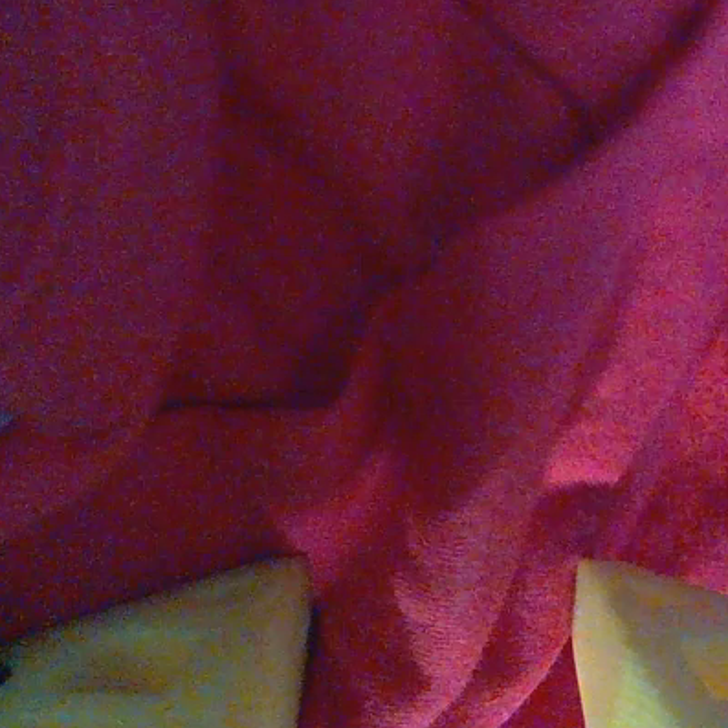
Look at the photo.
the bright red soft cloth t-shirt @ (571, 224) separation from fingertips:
2.0 in
